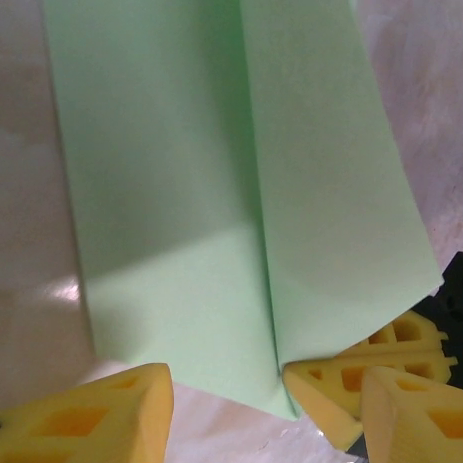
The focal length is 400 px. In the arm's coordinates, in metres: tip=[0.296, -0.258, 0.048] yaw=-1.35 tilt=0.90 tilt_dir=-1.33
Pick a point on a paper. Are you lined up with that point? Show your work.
Paper: pixel (181, 197)
Where the gripper would land, going straight down: (175, 330)
Offset right in the image: about 0.006 m
Offset up in the image: about 0.039 m
Image right, in the arm's axes = (cos(yaw), sin(yaw)) = (cos(-1.35), sin(-1.35)) = (0.219, -0.976)
Image up, in the arm's axes = (-sin(yaw), cos(yaw)) = (0.976, 0.219)
Move = offset right * image right + offset up * image up = 0.006 * (0.219, -0.976) + 0.039 * (0.976, 0.219) = (0.039, 0.003) m
New position = tip + move = (0.296, -0.258) + (0.039, 0.003) = (0.335, -0.255) m
Length of the move = sqrt(0.039^2 + 0.003^2) = 0.039 m
Lined up (within 0.02 m)? 0.039 >= 0.02, so no
